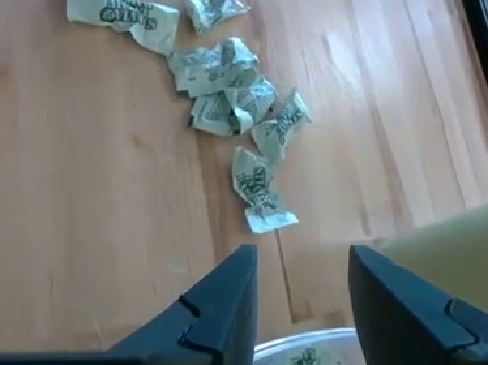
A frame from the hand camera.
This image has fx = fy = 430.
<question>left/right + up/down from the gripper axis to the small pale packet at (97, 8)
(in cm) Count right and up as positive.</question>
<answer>-10.0, 7.0</answer>
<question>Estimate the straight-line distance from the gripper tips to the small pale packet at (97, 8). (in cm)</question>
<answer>18.5</answer>
